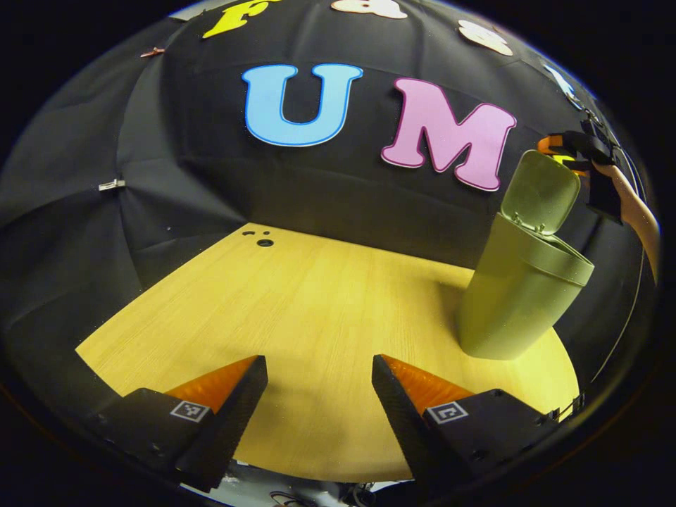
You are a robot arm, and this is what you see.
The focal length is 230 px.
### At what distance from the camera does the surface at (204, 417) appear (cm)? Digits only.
6

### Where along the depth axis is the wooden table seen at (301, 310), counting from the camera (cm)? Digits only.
44

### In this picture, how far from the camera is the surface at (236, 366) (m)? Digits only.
0.12

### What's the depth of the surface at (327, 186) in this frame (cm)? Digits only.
63

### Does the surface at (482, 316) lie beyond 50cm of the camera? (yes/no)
no

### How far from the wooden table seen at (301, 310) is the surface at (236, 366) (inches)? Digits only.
13

